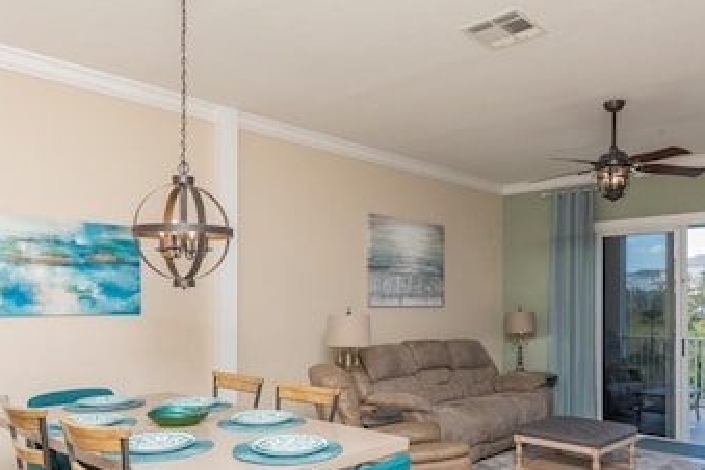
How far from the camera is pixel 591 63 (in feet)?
11.9

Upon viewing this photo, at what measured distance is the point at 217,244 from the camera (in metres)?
4.36

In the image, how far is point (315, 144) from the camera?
5.23m

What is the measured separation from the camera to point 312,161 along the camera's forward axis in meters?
5.23

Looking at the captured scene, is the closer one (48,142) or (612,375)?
(48,142)

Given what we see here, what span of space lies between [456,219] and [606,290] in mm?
1762

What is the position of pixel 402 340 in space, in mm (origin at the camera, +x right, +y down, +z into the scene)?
(503, 1060, 5911)

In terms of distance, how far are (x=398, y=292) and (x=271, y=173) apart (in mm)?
1799

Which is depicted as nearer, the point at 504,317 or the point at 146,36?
the point at 146,36

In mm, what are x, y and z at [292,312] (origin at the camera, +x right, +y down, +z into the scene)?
(-487, 656, 4933)

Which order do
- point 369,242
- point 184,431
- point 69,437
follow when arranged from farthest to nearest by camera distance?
1. point 369,242
2. point 184,431
3. point 69,437

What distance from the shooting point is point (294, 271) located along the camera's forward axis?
498 cm

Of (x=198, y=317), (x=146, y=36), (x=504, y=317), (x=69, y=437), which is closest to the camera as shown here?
(x=69, y=437)

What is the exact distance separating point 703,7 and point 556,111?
156 cm

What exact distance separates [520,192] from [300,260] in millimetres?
3240

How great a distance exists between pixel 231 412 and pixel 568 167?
184 inches

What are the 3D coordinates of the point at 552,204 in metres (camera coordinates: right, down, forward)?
(2.23, -0.31, 6.71)

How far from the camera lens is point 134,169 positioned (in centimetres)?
408

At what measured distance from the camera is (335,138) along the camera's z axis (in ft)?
17.5

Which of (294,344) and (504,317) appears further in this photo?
(504,317)

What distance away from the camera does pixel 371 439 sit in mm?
2258

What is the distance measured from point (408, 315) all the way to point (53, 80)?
11.9 ft

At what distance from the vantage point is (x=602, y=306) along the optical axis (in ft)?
20.6
